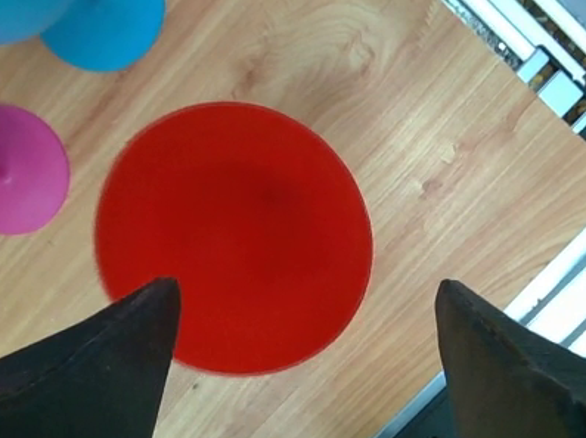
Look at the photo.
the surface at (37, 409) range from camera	8.0cm.
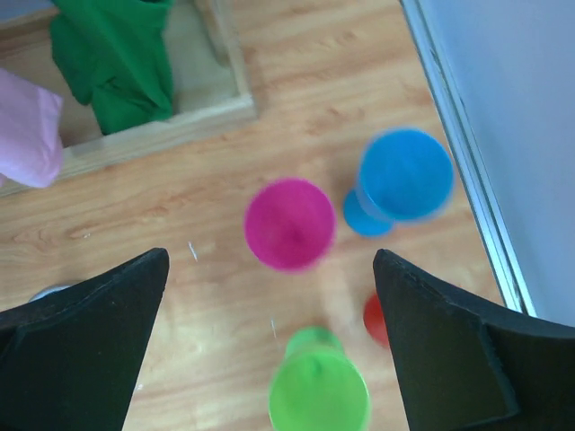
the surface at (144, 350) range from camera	12.6cm.
